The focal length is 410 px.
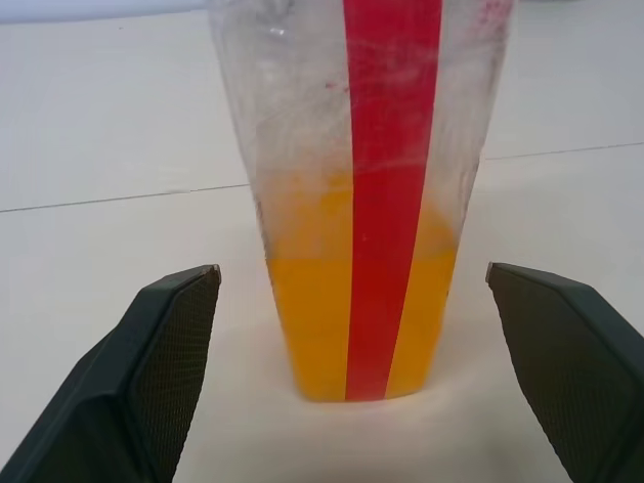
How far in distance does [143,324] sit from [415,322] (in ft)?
0.21

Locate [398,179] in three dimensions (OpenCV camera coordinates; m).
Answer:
(0.014, -0.011, 0.071)

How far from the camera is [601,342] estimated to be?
0.06 meters

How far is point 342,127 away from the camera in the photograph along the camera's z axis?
65 millimetres

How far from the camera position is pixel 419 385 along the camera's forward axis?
12.3cm

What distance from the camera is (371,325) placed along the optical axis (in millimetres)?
98

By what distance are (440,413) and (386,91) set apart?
97 mm

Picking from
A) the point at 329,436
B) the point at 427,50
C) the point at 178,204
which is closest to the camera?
the point at 427,50

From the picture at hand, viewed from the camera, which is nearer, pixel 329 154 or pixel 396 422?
pixel 329 154

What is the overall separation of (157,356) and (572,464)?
73 millimetres

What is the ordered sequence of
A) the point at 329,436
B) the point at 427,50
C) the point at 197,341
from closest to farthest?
1. the point at 427,50
2. the point at 197,341
3. the point at 329,436

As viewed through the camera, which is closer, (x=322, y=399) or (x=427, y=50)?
(x=427, y=50)

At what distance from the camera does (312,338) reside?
0.10 meters

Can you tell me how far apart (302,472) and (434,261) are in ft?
0.23

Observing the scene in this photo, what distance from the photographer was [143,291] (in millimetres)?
75

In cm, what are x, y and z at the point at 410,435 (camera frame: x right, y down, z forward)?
(2.5, 5.6, 11.5)

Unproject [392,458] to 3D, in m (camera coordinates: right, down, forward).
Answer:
(0.020, 0.061, 0.111)

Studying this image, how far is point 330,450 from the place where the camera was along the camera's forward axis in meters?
0.11

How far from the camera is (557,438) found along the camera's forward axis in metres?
0.07

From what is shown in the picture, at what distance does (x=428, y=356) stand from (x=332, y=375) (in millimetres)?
27

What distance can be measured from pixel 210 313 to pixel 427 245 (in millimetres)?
52

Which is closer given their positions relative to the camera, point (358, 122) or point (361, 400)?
point (358, 122)

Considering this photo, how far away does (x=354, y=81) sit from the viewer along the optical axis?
0.199ft
